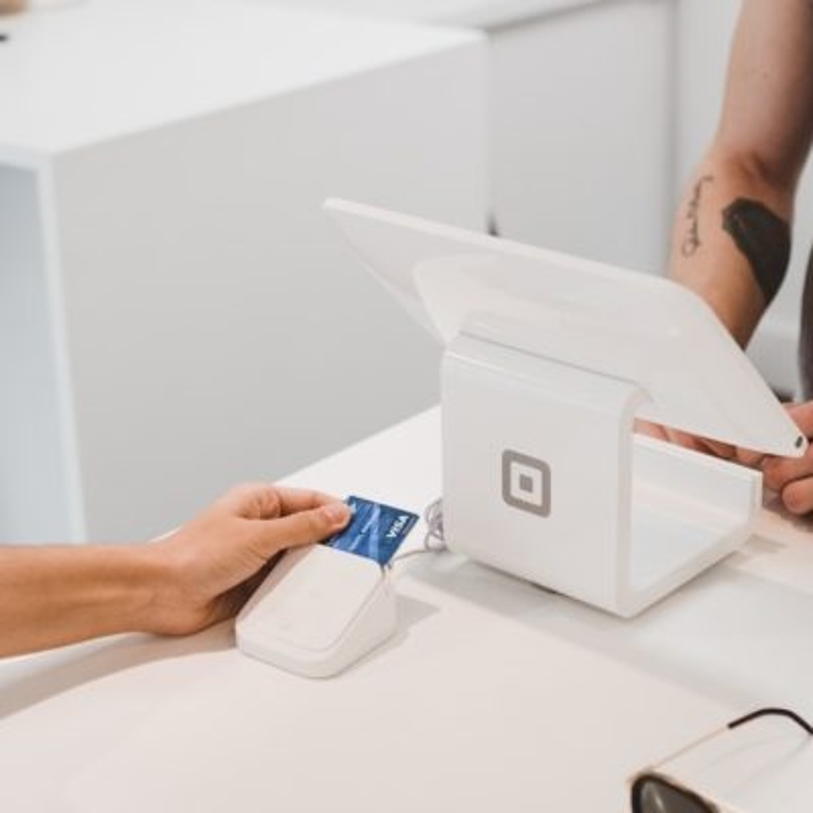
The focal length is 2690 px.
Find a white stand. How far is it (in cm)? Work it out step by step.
Position in the image: (580, 480)
Endpoints: (446, 407), (718, 557)
Size in pixels = sqrt((718 - 446)**2 + (557 - 407)**2) = 311 px
True size ~ 20.7 cm
Distance from the camera = focal length * true size / size in pixels = 2690 * 20.7 / 311 = 179.0 cm
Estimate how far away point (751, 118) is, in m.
2.27
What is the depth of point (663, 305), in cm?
162.4
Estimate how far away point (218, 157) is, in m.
2.61
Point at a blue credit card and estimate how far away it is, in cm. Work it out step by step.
Position in the image: (372, 529)
Endpoints: (322, 543), (417, 521)
Size in pixels = sqrt((417 - 322)**2 + (543 - 521)**2) = 98 px
True size ~ 6.6 cm
Distance from the camera = focal length * true size / size in pixels = 2690 * 6.6 / 98 = 181.2 cm
